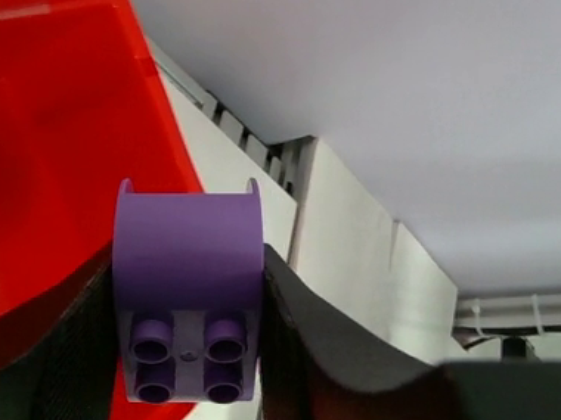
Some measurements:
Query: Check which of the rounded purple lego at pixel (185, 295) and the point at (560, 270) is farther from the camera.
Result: point at (560, 270)
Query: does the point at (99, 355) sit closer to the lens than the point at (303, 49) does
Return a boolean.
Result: true
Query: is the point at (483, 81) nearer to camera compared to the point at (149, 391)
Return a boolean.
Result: false
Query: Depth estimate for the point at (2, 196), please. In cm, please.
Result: 23
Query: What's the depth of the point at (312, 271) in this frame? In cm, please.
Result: 41
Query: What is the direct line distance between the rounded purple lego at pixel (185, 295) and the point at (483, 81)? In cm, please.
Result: 30
